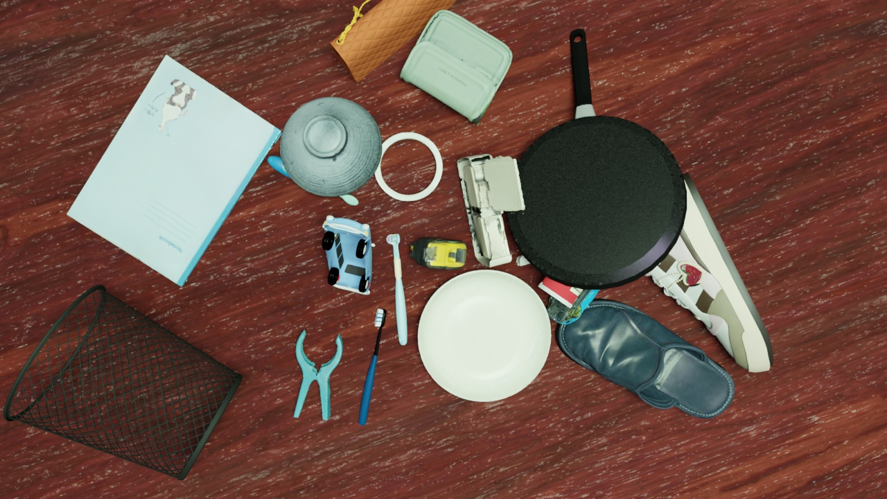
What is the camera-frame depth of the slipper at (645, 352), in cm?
87.0
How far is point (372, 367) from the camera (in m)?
0.878
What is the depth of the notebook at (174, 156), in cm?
85.2
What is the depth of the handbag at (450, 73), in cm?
83.3
